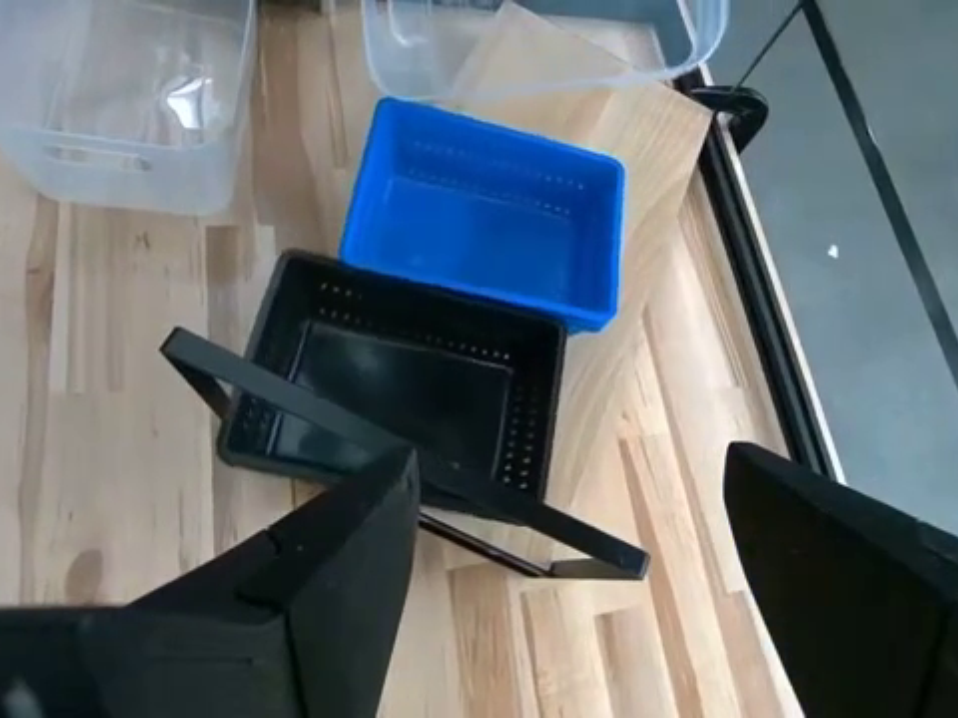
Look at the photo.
How far does the blue basket at (489, 202) sit from the gripper fingertips? Report lengths in cm.
The fingertips are 35.7 cm from the blue basket at (489, 202).

How far forward until the jaws are level with the black basket at (428, 358)? Report lengths in cm.
Still 28.2 cm.

